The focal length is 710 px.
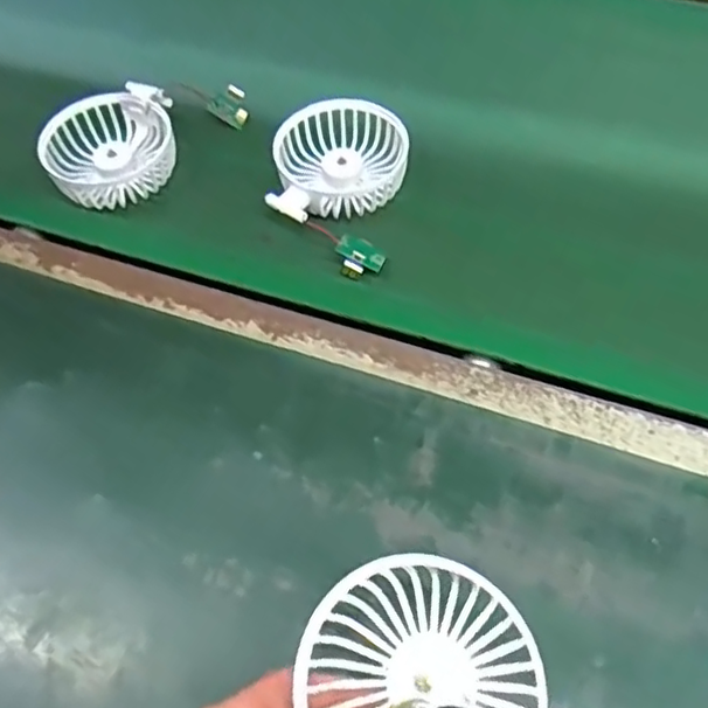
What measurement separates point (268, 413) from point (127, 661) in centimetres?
13.9

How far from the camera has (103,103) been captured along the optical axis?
0.51m

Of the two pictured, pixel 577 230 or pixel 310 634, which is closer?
pixel 310 634

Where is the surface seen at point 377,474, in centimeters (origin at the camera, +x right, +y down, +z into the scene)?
(1.3, 6.3, 37.0)

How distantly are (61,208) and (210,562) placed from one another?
28.3 centimetres

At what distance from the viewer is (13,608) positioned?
34.8 centimetres

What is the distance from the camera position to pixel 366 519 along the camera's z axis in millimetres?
358

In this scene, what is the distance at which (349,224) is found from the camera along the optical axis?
18.69 inches

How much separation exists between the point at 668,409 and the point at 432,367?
0.426ft

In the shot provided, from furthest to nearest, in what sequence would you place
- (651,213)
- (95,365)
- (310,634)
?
(651,213)
(95,365)
(310,634)

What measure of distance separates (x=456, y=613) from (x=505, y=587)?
6.5 cm

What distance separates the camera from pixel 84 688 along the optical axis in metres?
0.32

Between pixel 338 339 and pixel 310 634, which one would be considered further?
pixel 338 339

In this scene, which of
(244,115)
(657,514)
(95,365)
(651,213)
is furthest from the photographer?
(244,115)

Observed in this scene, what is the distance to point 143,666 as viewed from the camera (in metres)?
0.33

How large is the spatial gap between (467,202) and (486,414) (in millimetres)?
171

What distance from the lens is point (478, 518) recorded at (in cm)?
35.6

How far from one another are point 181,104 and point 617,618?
438 millimetres

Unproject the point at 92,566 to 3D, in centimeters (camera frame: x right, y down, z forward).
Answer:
(-13.2, 10.7, 35.8)

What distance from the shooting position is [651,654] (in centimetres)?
31.8

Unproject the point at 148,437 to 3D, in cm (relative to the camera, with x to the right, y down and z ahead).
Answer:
(-11.3, 4.6, 38.9)

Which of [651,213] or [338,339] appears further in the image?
[651,213]

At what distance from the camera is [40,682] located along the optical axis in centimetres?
32.6
